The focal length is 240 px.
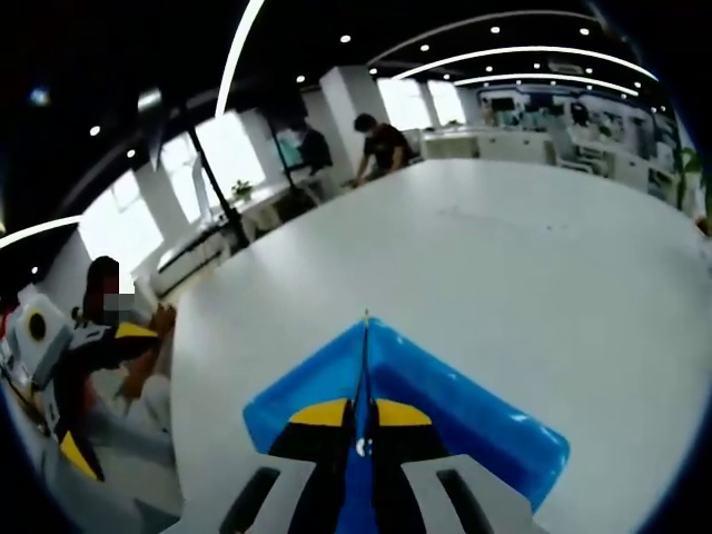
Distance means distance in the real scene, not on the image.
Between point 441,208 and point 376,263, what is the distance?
0.22 metres

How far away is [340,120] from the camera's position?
2933 millimetres

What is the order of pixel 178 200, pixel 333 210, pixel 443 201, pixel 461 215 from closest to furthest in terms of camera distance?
pixel 461 215, pixel 443 201, pixel 333 210, pixel 178 200

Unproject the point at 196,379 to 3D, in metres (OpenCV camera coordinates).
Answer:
(-0.226, 0.133, 0.251)

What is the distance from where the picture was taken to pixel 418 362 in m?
0.14

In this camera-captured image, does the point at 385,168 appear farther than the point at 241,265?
Yes

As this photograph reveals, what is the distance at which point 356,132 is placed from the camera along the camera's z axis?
2910 mm

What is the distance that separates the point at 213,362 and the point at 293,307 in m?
0.14

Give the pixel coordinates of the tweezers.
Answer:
[364, 357]

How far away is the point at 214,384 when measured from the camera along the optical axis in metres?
0.24

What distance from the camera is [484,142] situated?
5.984 ft

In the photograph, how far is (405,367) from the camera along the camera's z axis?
163mm

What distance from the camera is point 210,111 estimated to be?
2.42 meters

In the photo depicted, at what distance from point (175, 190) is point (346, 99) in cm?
295.4

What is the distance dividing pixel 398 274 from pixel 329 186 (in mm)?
2003

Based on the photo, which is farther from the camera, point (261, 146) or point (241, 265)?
point (261, 146)

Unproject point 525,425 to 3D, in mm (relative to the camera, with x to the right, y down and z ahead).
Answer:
(83, 70, 79)

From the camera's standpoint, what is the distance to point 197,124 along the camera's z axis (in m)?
2.41
